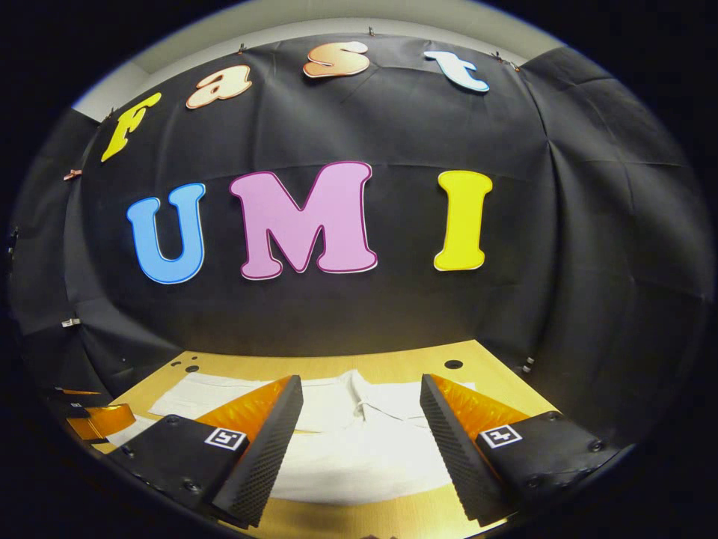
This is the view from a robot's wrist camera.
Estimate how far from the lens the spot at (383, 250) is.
The spot at (383, 250) appears at a camera distance of 590 mm.

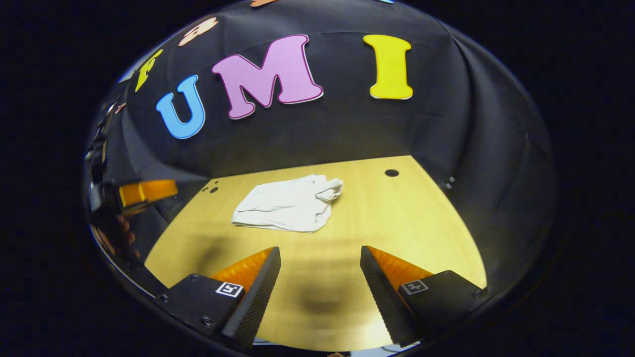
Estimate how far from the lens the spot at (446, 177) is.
The spot at (446, 177) appears at a camera distance of 620 mm.

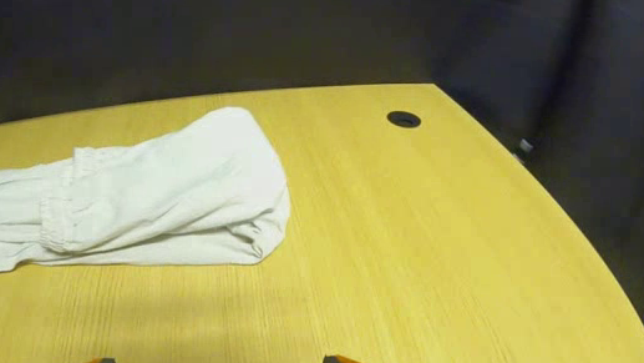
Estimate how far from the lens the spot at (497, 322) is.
The spot at (497, 322) appears at a camera distance of 363 mm.

